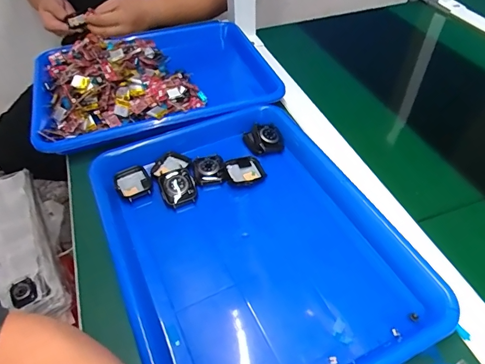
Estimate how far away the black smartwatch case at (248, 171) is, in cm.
45.2
